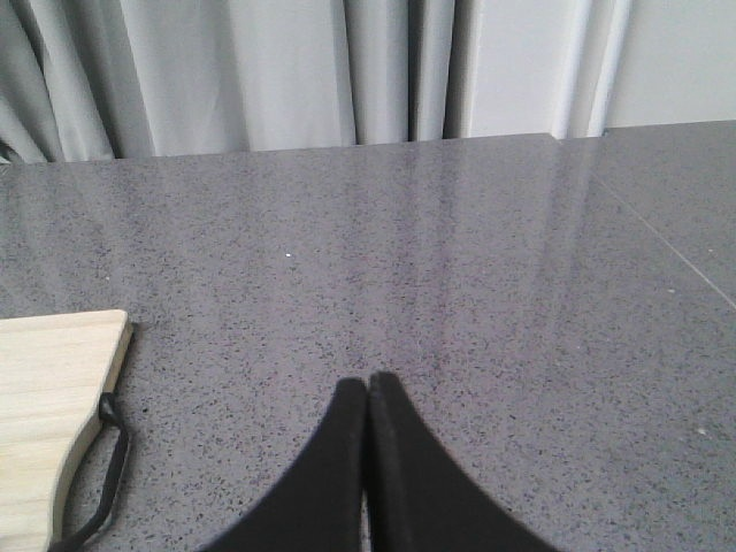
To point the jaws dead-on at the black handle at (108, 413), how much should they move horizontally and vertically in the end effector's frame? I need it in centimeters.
Left: 15.8 centimeters, then down: 13.5 centimeters
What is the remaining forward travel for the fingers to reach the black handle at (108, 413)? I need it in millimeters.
194 millimeters
